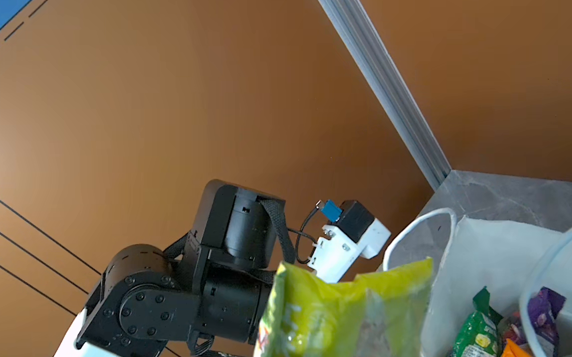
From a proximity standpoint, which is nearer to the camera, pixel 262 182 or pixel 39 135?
pixel 39 135

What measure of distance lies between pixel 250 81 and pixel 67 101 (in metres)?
0.294

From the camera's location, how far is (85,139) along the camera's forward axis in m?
0.499

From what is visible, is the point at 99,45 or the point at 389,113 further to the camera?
the point at 389,113

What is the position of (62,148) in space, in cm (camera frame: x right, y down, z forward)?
(-33.9, -4.1, 48.5)

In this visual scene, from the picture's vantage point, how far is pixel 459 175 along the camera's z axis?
80.2cm

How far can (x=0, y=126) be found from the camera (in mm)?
448

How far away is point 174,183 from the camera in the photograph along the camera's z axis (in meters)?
0.568

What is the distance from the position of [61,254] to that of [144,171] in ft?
0.582

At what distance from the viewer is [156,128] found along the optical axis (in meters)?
0.547

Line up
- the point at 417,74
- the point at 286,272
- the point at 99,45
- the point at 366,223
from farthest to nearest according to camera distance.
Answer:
1. the point at 417,74
2. the point at 99,45
3. the point at 366,223
4. the point at 286,272

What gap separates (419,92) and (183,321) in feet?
2.119

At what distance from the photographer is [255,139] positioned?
0.630 metres

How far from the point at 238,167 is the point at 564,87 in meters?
0.505

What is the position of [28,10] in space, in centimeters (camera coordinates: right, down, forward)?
(-35.7, -21.6, 45.4)

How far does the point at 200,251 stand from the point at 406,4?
53.9 cm

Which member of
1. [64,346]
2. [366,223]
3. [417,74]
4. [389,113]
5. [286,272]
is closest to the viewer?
[286,272]

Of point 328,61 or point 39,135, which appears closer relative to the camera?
point 39,135

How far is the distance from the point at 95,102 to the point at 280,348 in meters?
0.526

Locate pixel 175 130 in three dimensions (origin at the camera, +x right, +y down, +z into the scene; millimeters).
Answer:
(-189, -75, 562)

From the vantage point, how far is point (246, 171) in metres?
0.628

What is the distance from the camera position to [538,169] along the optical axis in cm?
65.7

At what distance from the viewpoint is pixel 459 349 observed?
342 mm
